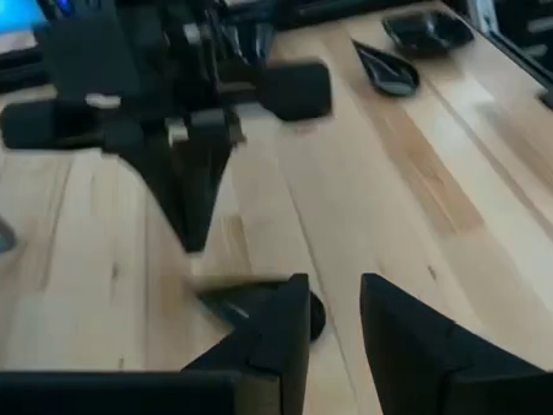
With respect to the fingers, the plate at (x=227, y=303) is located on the left.
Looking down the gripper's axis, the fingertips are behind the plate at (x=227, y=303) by 0.142 m.
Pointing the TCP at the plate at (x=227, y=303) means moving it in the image down.
